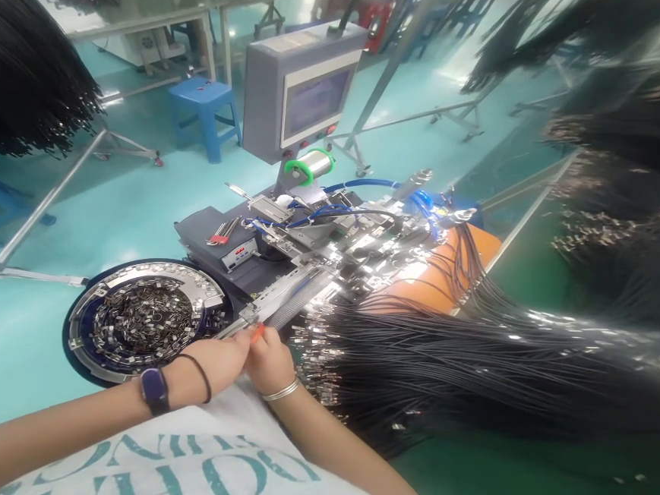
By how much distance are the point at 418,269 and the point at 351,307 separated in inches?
8.20

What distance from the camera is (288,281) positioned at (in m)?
0.509

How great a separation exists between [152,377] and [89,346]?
0.843ft

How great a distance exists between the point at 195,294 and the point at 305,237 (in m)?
0.292

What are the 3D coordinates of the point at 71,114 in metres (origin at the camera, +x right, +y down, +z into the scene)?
(-1.041, -0.738, 0.736)

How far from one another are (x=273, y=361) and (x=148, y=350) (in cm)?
28.3

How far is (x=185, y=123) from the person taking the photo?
1369 mm

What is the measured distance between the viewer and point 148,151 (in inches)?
52.22

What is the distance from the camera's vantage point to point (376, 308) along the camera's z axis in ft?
1.791

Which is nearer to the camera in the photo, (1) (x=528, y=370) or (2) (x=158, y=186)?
(1) (x=528, y=370)

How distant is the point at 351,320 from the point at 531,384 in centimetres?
28.1

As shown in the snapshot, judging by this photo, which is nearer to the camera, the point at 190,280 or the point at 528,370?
the point at 190,280

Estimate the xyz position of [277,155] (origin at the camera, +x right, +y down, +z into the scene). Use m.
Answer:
(-0.111, -0.257, 0.497)

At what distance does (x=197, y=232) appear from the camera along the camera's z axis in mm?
532

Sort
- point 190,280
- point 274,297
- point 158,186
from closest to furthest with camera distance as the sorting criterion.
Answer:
point 190,280
point 274,297
point 158,186

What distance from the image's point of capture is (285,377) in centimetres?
32.7

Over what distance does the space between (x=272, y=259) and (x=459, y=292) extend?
0.442 m

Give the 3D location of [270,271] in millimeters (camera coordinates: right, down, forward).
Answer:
(-168, 92, 652)

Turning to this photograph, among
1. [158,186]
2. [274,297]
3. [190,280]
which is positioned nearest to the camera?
[190,280]

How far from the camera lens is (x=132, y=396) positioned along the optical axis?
0.175 m

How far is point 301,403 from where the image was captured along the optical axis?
0.317 metres

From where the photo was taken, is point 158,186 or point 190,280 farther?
point 158,186

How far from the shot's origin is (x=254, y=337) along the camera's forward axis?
32.2cm
